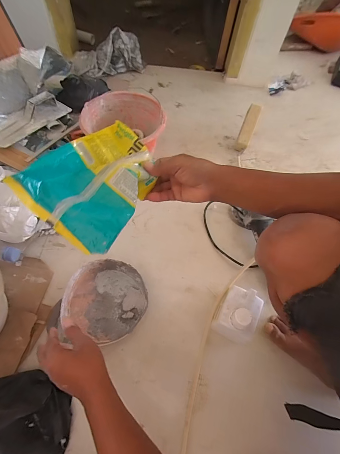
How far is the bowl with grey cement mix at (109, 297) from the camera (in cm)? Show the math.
Opposite edges: (61, 302), (148, 302)
Real size ≈ 20.4 cm
Size in the image = 148 − 61 = 87 px
Focal length ≈ 230 px
Depth = focal length × real size / size in the image = 230 × 20.4 / 87 = 53.9 cm
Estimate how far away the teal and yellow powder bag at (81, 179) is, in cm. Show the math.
Opposite edges: (41, 220), (131, 129)
Real size ≈ 20.2 cm
Size in the image = √((131 − 41)² + (220 − 129)²) = 128 px
Depth = focal length × real size / size in the image = 230 × 20.2 / 128 = 36.3 cm
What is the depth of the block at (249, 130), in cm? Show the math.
Opposite edges: (257, 104), (239, 151)
Real size ≈ 18.5 cm
Size in the image = √((257 − 239)² + (151 − 104)²) = 50 px
Depth = focal length × real size / size in the image = 230 × 18.5 / 50 = 85.1 cm
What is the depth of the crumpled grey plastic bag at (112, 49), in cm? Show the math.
Opposite edges: (70, 61), (142, 61)
Real size ≈ 34.4 cm
Size in the image = 142 − 70 = 72 px
Depth = focal length × real size / size in the image = 230 × 34.4 / 72 = 109.9 cm
